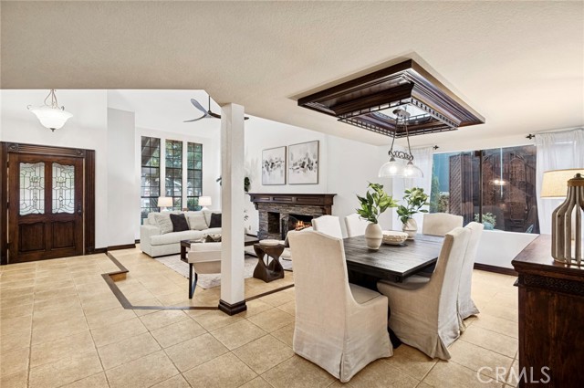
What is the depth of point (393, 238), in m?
3.117
